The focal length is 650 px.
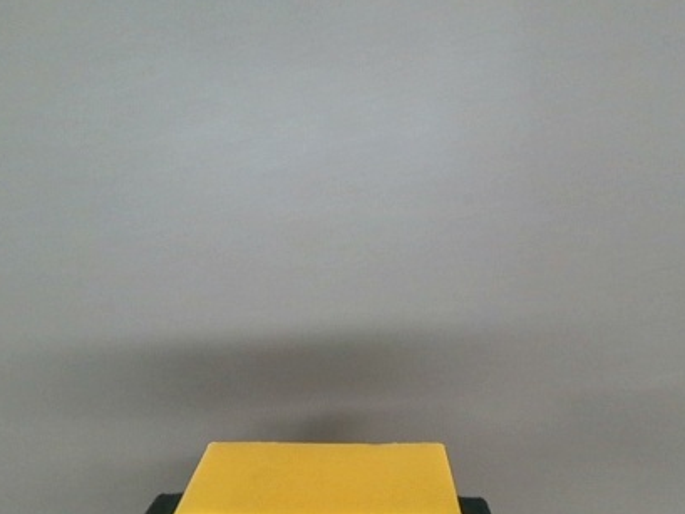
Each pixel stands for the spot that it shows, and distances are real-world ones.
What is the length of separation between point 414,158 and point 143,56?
12.7cm

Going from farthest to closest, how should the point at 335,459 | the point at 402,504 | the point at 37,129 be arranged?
the point at 37,129 > the point at 335,459 > the point at 402,504

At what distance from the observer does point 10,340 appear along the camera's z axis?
0.944ft

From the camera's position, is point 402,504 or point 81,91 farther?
point 81,91

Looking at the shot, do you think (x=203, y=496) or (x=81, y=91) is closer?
(x=203, y=496)

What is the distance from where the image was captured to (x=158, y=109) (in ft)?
0.949

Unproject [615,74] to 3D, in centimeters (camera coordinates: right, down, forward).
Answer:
(12.8, -8.5, 30.1)

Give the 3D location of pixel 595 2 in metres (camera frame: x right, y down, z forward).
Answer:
(0.117, -0.118, 0.300)

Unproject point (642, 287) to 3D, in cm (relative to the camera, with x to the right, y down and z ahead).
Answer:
(14.4, 1.4, 30.5)

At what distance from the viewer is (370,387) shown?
0.980 ft

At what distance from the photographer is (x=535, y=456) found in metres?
0.305

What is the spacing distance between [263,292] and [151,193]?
0.066m

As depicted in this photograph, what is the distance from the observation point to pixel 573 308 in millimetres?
304

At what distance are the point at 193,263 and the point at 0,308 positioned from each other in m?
0.086

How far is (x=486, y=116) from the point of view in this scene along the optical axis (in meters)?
0.298

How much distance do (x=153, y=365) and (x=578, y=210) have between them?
209mm

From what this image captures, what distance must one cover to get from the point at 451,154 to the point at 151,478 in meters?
0.201

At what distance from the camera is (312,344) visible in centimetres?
29.6

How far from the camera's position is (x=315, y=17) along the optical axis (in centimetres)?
29.2

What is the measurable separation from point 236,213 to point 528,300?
14.0cm

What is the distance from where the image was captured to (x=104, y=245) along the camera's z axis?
11.39 inches

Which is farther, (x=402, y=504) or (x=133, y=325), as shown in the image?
(x=133, y=325)

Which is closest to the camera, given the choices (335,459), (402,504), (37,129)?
(402,504)
